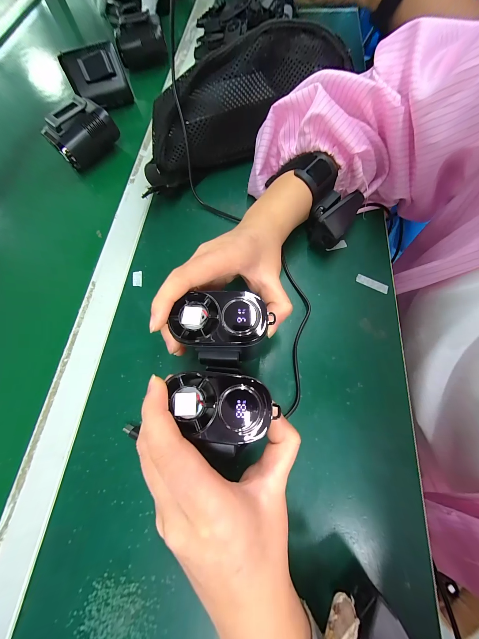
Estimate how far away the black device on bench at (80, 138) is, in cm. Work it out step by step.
Edge pixels: (60, 107), (105, 155)
Real size ≈ 9.0 cm
Size in pixels = sqrt((105 - 60)^2 + (155 - 107)^2) = 66 px
Focal length ≈ 220 px
Depth = focal length * real size / size in pixels = 220 * 9.0 / 66 = 30.0 cm
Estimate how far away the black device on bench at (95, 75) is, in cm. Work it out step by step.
Edge pixels: (86, 46), (109, 109)
Real size ≈ 10.6 cm
Size in pixels = sqrt((109 - 86)^2 + (109 - 46)^2) = 67 px
Depth = focal length * real size / size in pixels = 220 * 10.6 / 67 = 34.8 cm
